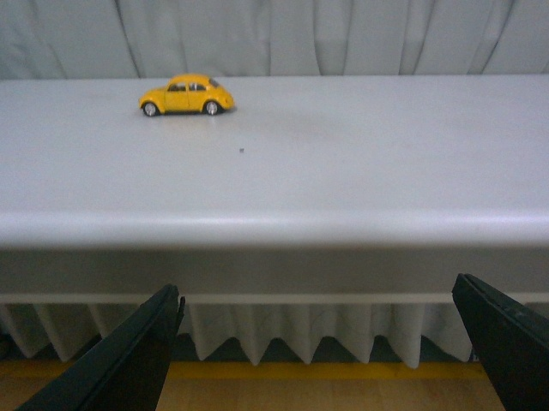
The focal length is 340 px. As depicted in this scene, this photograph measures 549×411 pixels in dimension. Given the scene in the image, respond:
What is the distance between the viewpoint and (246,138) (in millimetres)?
381

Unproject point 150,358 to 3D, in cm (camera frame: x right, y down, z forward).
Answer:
(-3.0, 3.6, 8.2)

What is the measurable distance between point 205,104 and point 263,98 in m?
0.11

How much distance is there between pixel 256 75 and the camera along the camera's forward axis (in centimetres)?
59.8

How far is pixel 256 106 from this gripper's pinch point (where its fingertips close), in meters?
0.41

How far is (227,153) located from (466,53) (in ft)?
1.58

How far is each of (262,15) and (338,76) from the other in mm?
167

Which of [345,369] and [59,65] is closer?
[59,65]

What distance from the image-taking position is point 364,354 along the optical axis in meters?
0.89

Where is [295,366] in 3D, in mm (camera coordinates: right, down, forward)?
(56, 427, 922)

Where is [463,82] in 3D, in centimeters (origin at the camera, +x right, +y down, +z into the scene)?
(32.1, -21.6, 57.5)

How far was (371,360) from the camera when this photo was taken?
93.1cm

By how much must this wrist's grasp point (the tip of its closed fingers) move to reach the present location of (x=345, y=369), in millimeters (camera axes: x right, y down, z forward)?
(181, 409, 814)

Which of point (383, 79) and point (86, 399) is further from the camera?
point (383, 79)

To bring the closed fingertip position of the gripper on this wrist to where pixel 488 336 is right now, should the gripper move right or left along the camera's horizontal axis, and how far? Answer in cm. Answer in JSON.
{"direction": "right", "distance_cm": 4.5}

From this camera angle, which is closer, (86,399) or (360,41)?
(86,399)

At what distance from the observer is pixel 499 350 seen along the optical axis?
80mm

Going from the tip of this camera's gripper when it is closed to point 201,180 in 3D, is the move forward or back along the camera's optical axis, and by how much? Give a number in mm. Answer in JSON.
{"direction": "forward", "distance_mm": 202}

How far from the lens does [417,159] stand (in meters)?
0.33

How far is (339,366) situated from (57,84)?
0.92 m

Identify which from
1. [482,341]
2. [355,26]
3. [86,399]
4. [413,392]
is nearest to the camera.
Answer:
[86,399]

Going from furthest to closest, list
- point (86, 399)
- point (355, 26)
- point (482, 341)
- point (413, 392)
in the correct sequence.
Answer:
point (413, 392) → point (355, 26) → point (482, 341) → point (86, 399)

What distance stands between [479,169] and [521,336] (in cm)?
28.4

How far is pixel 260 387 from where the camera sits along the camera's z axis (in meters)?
0.88

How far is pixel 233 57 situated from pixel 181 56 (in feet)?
0.30

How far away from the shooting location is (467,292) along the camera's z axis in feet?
0.30

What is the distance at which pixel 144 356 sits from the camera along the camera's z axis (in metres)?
0.08
